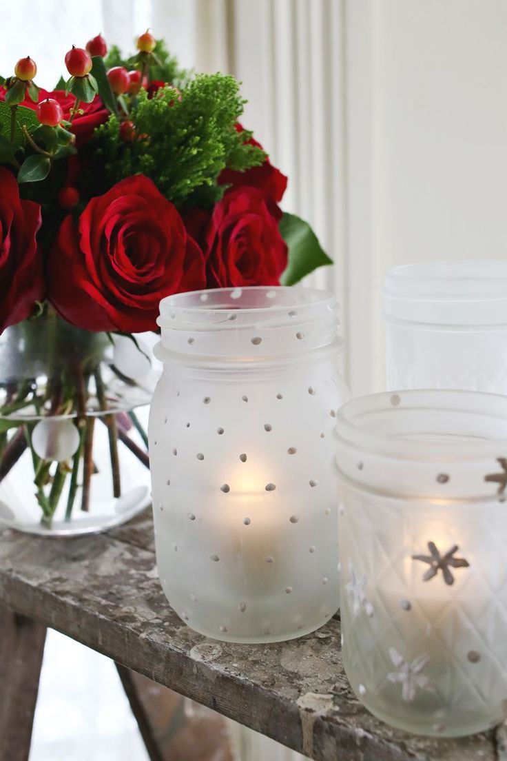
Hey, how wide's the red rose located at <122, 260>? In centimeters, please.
6.8 centimeters
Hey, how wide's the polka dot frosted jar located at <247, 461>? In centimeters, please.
7.0 centimeters
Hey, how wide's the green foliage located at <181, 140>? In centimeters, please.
6.9 centimeters
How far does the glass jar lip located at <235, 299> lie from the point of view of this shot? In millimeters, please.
526 millimeters
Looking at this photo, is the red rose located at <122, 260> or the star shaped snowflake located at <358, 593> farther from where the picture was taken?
the red rose
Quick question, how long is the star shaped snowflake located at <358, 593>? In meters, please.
0.021 meters
